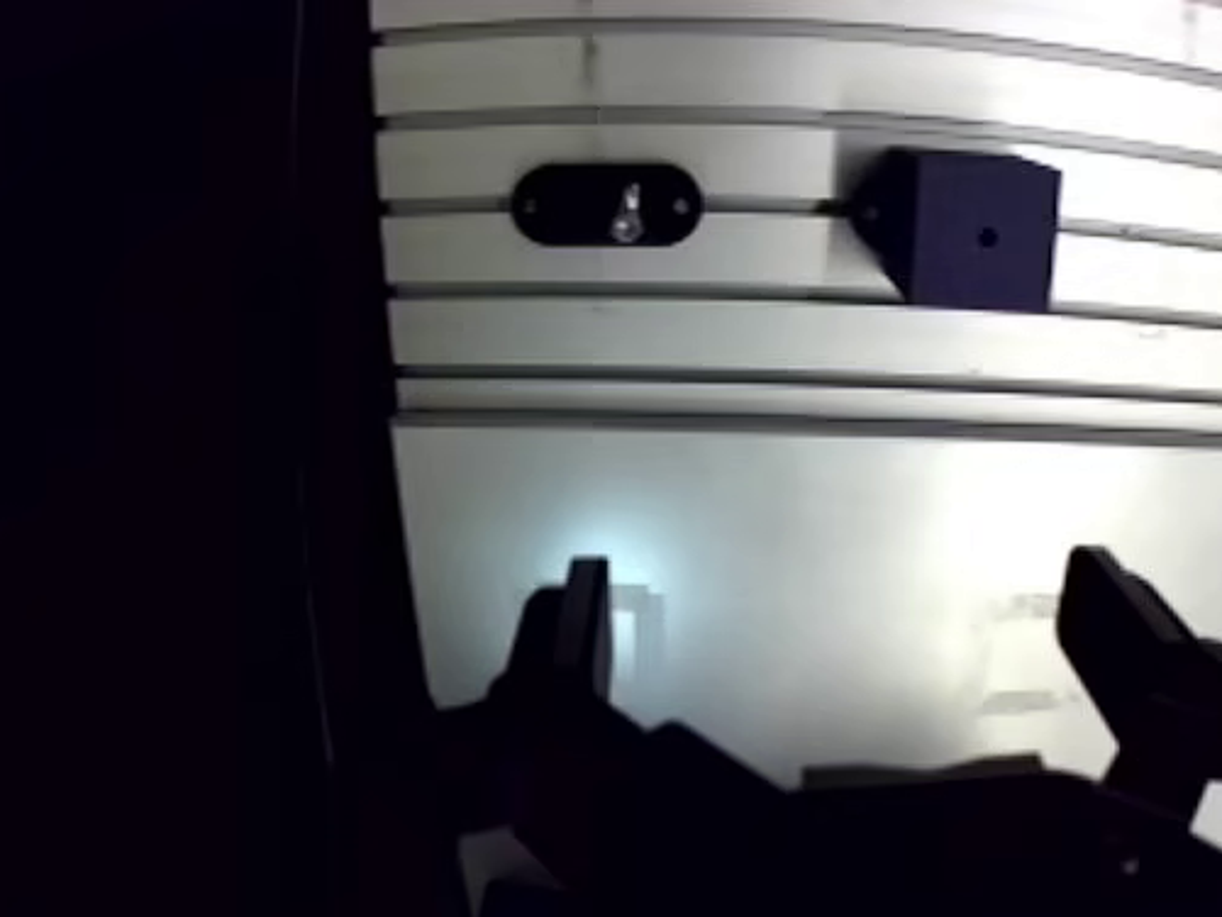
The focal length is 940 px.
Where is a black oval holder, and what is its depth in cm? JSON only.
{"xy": [559, 206], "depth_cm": 48.9}
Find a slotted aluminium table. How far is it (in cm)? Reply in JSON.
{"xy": [867, 513], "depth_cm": 56.1}
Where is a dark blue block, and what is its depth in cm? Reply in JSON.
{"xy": [967, 228], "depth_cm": 43.1}
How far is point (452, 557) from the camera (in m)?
0.58
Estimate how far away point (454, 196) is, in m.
0.51
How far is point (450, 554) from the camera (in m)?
0.58
